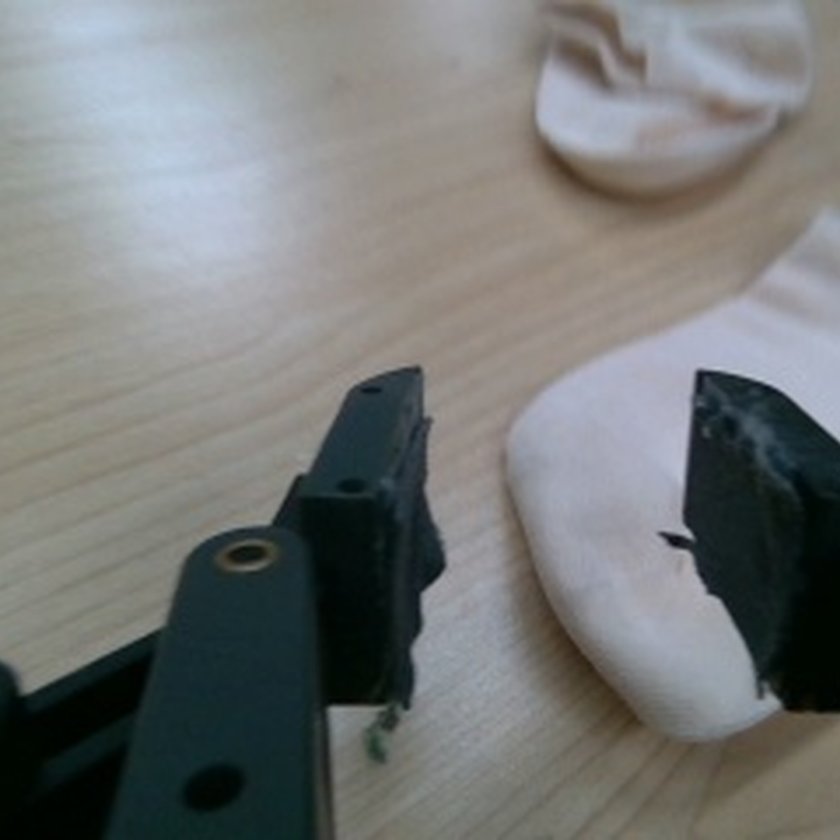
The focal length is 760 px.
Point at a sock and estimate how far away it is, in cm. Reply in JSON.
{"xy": [677, 78], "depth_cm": 23.7}
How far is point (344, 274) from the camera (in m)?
0.186
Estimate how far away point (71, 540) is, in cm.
13.5
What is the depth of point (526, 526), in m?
0.147
